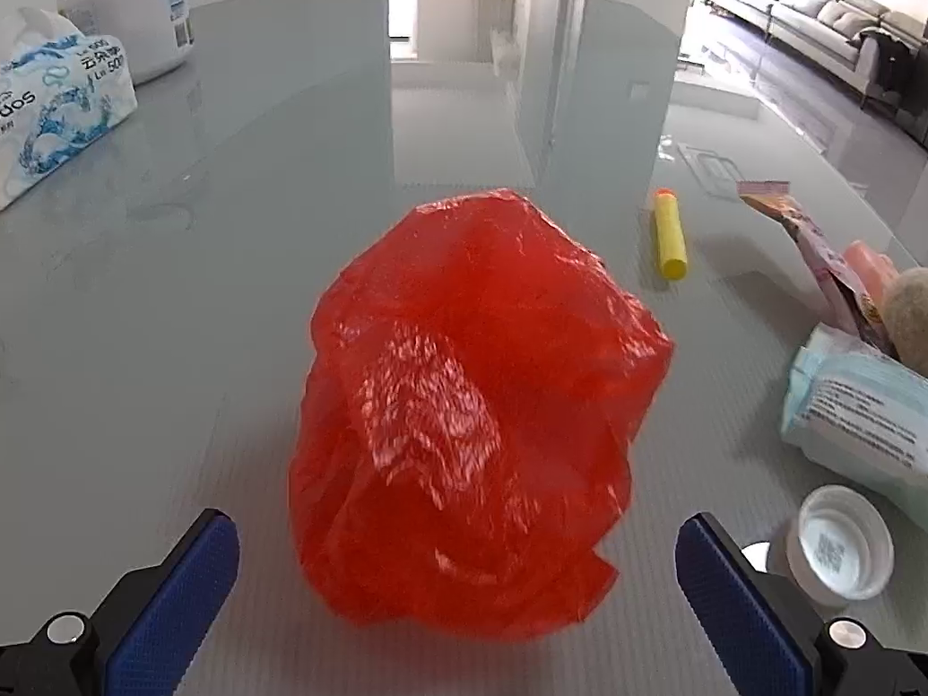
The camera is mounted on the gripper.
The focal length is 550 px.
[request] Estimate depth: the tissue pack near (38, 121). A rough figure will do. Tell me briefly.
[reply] 285 millimeters.
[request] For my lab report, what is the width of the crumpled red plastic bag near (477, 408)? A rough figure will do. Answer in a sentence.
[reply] That'd be about 69 millimeters.
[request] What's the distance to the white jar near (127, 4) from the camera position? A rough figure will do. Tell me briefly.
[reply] Roughly 375 millimeters from the viewpoint.
